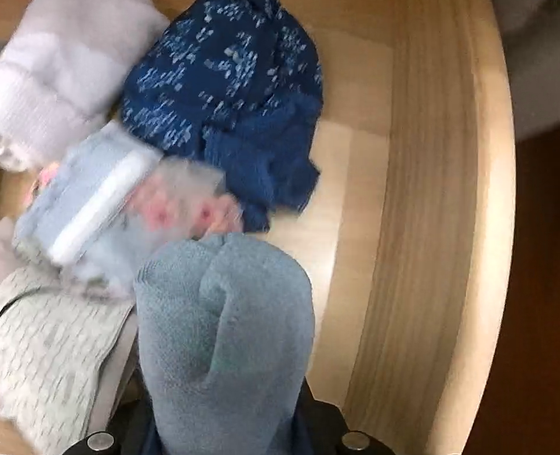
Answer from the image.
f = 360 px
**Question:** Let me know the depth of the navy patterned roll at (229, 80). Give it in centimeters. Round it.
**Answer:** Looks like 13 centimeters.

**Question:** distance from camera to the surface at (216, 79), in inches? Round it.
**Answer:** About 5 inches from the camera.

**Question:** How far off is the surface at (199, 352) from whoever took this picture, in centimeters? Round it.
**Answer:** Depth: 6 centimeters.

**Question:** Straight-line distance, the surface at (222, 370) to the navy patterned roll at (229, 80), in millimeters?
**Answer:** It's about 112 millimeters.

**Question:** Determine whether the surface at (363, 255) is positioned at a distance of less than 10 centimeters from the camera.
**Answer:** No

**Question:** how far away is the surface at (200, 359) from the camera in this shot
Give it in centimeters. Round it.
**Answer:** The depth is 6 centimeters.

